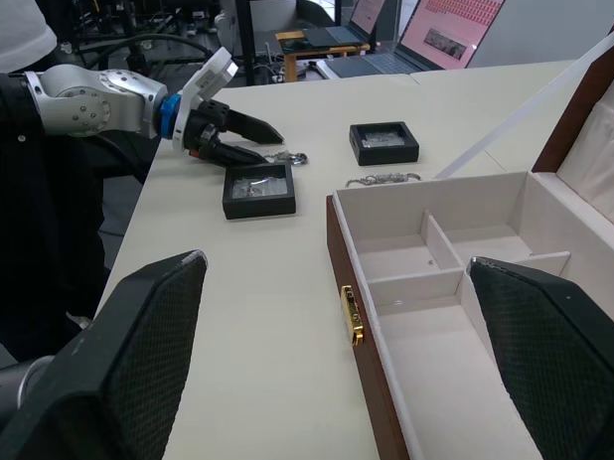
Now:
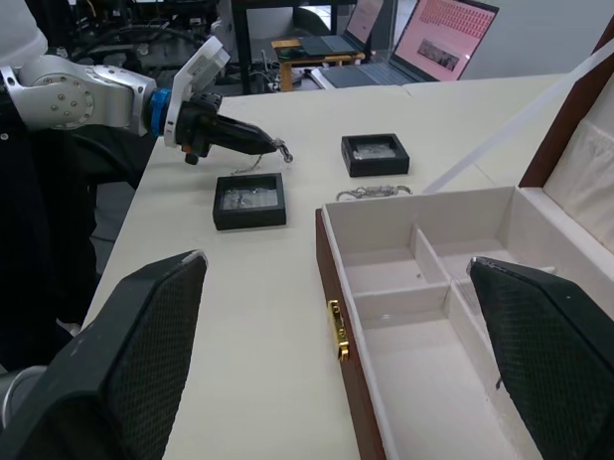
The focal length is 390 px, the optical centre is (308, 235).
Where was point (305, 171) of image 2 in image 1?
[314, 158]
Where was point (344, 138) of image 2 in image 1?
[352, 127]
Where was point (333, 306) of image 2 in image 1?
[346, 291]
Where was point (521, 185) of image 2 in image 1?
[534, 170]
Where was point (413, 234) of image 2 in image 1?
[425, 221]
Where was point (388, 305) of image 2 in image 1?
[401, 291]
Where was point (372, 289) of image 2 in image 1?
[383, 276]
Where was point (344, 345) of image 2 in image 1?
[358, 329]
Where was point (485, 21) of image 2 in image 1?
[493, 8]
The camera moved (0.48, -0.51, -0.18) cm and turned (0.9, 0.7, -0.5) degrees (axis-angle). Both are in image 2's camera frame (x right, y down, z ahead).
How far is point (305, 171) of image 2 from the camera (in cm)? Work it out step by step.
In image 1: (314, 158)
Lens distortion: small
With the camera's turn undone = (314, 158) rotated by (-0.9, -0.7, 0.5) degrees = (310, 164)
Shift in y = 164 − 171 = -7 px, too small to triangulate
Estimated depth ≈ 46.1 cm
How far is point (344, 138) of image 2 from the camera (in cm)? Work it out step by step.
In image 1: (352, 127)
Lens distortion: small
With the camera's turn undone = (352, 127) rotated by (-0.9, -0.7, 0.5) degrees = (348, 134)
Shift in x = 348 − 344 = 4 px, too small to triangulate
Estimated depth ≈ 48.5 cm
